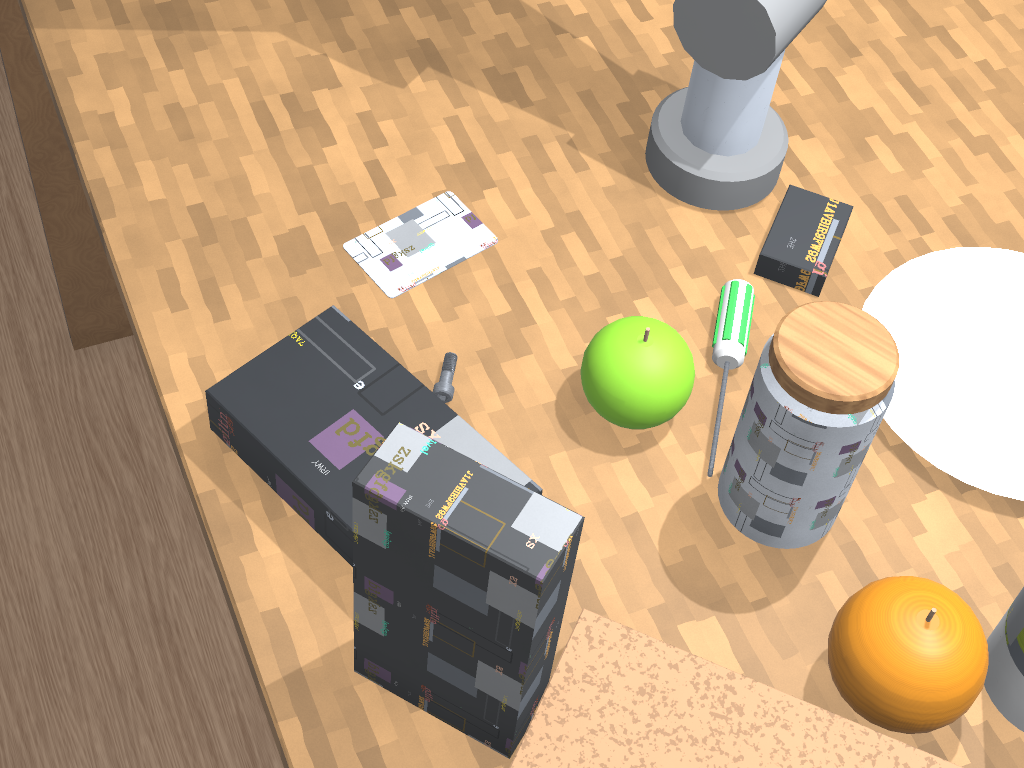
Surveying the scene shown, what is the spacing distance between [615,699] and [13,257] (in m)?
1.268

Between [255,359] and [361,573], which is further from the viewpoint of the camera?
[255,359]

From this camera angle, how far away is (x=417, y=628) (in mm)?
724

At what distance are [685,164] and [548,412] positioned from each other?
0.662 ft

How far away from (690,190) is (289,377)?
306 millimetres

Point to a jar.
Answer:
(807,423)

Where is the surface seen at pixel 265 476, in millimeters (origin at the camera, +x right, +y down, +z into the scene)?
(-138, 52, 859)

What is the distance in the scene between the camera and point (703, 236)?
3.294ft

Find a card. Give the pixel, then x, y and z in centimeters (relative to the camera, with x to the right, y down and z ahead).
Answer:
[420,244], at (-5.8, -8.9, 98.0)

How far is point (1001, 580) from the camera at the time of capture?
2.836ft

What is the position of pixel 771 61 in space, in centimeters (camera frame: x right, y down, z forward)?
(15.3, -19.0, 90.6)

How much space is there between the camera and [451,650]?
0.723m

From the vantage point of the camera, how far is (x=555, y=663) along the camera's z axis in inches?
31.98

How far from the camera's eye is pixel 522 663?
695mm

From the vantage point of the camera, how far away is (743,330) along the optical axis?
93.4cm

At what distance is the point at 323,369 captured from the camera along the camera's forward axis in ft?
2.847

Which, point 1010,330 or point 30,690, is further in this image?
point 30,690

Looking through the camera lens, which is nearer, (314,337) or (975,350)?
(314,337)

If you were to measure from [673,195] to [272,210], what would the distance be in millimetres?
262
